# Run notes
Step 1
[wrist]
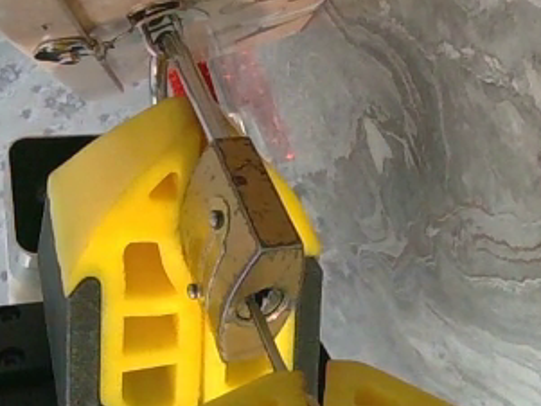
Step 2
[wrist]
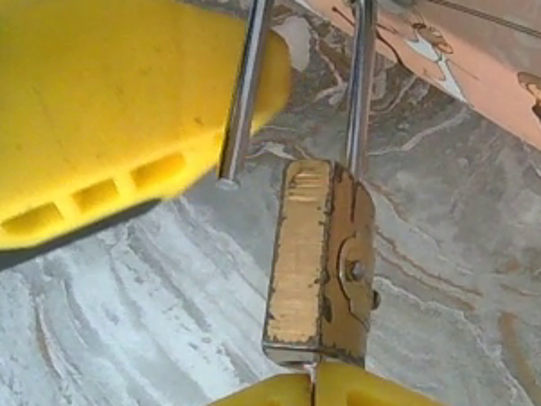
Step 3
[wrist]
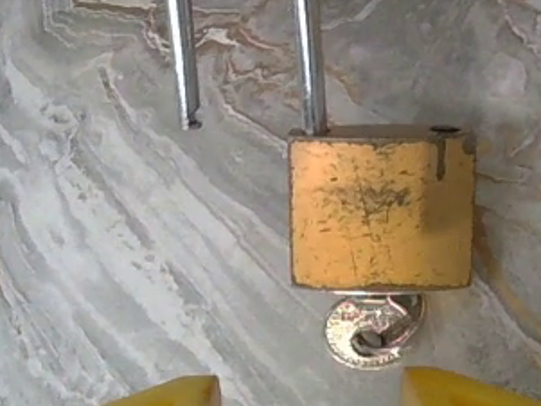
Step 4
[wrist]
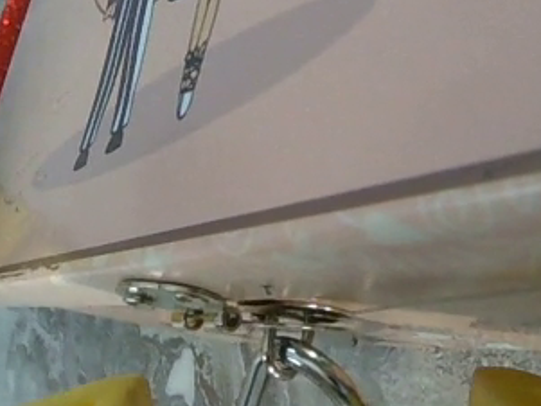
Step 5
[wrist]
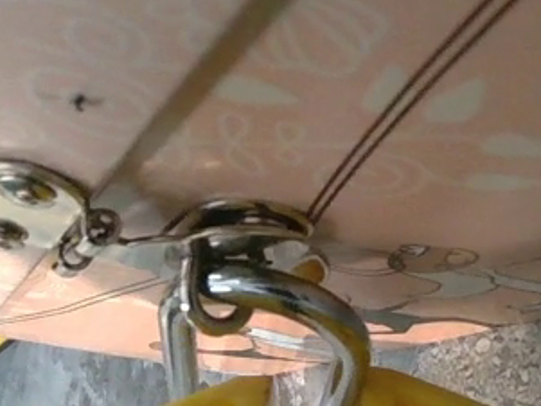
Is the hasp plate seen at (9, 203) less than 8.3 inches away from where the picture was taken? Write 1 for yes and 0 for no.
1
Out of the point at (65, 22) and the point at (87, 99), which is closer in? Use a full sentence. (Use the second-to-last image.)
Looking at the point at (65, 22) and the point at (87, 99), the camera sits closer to the point at (87, 99).
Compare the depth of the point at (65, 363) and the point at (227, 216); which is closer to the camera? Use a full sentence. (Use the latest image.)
Checking the point at (65, 363) against the point at (227, 216), the one with less depth is the point at (227, 216).
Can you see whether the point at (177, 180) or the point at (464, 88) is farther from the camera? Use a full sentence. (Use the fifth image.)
Comparing how far the point at (177, 180) and the point at (464, 88) are from the camera, the farther is the point at (177, 180).
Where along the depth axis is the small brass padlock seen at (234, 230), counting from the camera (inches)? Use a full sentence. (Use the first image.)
The distance between the lens and the small brass padlock seen at (234, 230) is 4.8 inches.
